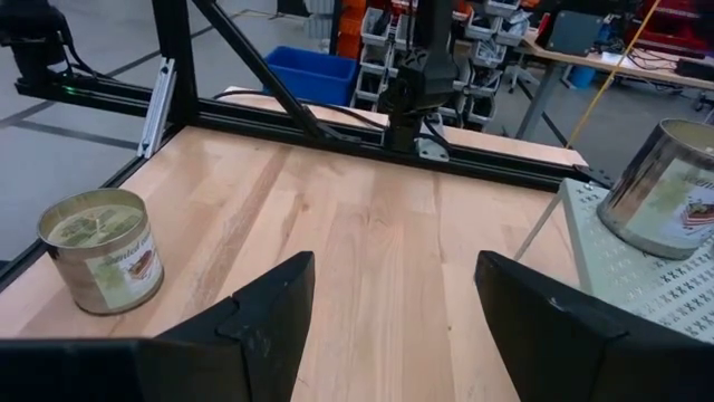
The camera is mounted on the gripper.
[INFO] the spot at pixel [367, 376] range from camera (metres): 0.318
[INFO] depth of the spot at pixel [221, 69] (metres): 2.811
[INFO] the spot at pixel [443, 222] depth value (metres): 0.505
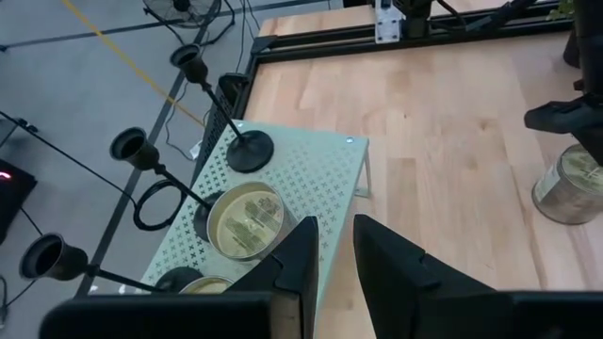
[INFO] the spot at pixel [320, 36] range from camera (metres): 0.724
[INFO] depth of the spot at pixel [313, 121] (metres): 0.615
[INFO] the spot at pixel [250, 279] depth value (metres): 0.063
